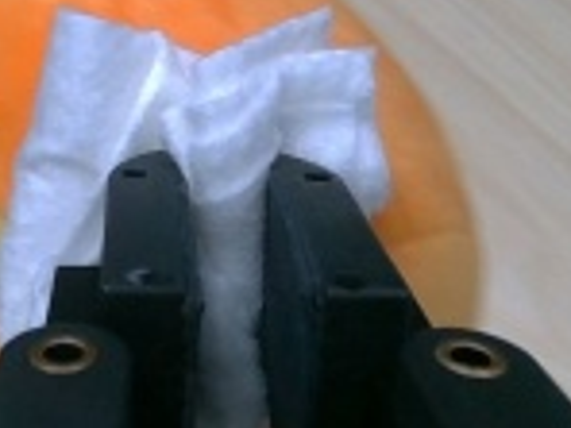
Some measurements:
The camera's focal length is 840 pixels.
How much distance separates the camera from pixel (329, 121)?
118 millimeters
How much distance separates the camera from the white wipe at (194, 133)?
104 millimeters
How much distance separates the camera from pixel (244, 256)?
98 millimeters
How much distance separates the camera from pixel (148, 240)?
79 millimeters
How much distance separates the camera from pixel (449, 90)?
289 millimeters
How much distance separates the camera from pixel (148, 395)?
73 millimeters
